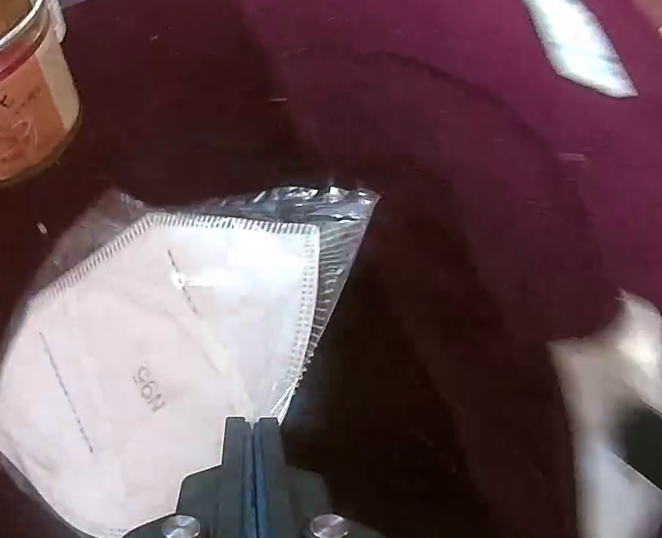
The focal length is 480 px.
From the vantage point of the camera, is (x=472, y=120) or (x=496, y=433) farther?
(x=472, y=120)

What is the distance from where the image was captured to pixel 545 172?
0.845 ft

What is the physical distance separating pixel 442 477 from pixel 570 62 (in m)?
0.32

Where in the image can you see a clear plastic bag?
(167, 344)

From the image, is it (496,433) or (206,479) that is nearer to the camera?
(206,479)

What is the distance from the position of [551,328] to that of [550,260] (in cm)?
3.7

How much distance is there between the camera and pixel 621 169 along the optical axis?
0.28 meters

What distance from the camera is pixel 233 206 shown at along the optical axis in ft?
0.69

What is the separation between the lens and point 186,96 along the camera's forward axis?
0.773 ft

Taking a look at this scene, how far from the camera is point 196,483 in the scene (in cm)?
8.9

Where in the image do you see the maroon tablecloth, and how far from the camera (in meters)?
(408, 94), 0.264 meters

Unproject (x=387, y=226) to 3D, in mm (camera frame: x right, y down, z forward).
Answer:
(26, -20, 219)

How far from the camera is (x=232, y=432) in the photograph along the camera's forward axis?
0.350 ft

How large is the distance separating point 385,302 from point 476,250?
56 millimetres

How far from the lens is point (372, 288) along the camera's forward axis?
0.670ft

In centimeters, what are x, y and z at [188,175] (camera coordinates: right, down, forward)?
(-6.5, -4.4, 21.4)

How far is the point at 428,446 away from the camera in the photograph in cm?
17.9

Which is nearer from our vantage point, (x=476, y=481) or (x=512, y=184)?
(x=476, y=481)

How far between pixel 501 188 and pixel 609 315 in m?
0.09
